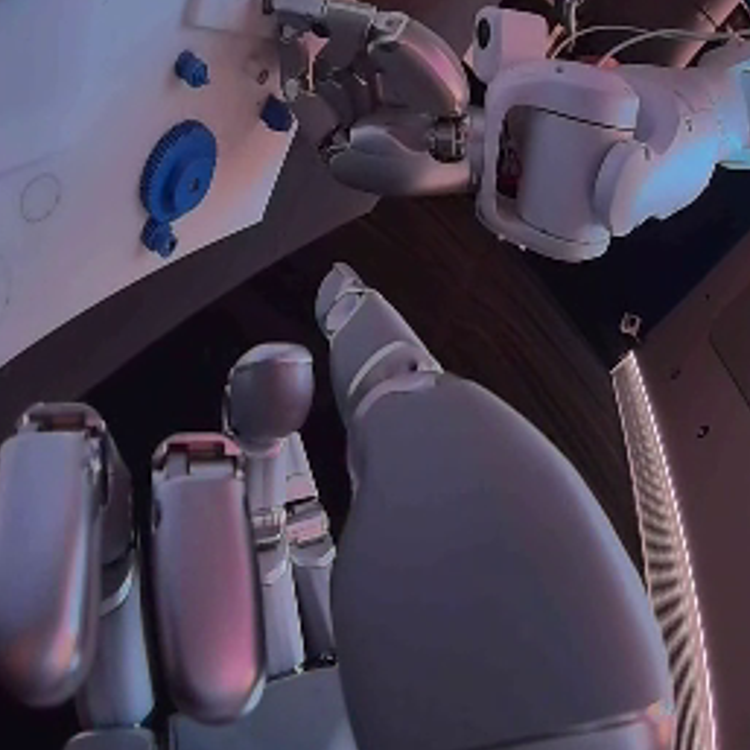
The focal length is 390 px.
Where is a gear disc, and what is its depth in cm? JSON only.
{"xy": [179, 179], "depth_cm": 21.3}
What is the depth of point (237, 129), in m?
0.256
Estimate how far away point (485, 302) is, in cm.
174.9
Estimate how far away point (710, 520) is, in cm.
135.4
